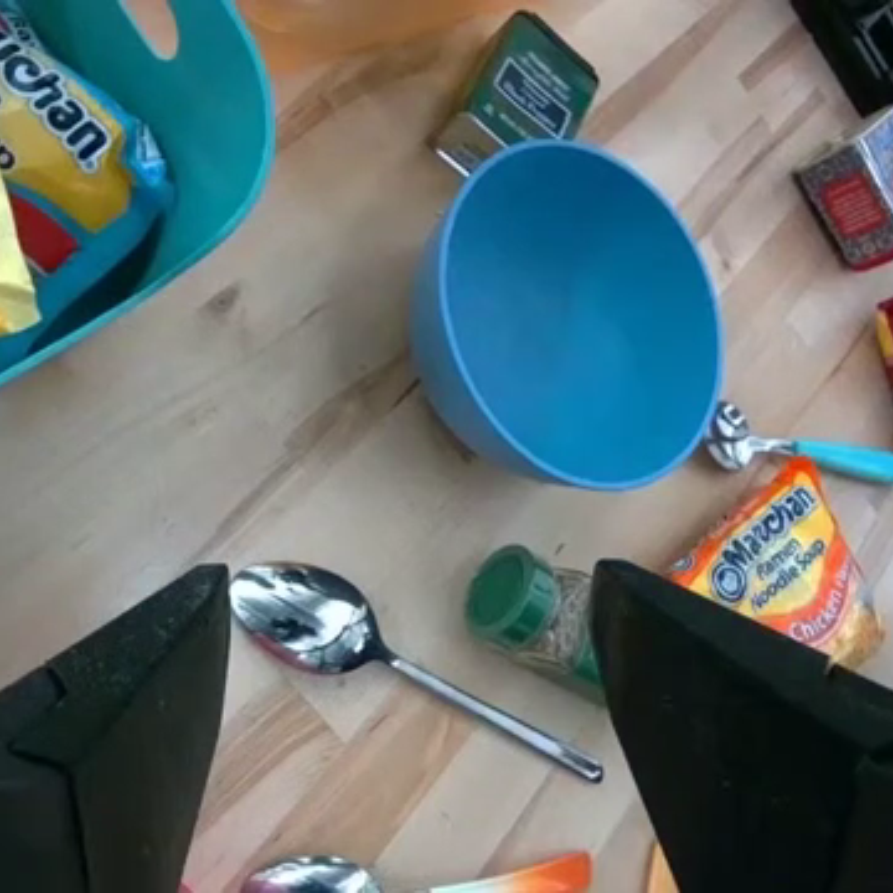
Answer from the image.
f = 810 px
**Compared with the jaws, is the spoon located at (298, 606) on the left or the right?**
Going by the photo, left.

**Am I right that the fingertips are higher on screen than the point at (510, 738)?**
Yes.

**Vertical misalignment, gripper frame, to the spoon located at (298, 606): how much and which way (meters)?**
Moving 0.114 m down aligns it.

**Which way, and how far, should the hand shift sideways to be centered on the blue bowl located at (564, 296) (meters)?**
That's 0.100 m right.

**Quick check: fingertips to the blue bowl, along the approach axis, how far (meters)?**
0.307 m ahead.

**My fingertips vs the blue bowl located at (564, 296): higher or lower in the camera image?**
The fingertips are lower in the camera image.

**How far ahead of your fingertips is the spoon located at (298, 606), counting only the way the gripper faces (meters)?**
It's 0.189 m.

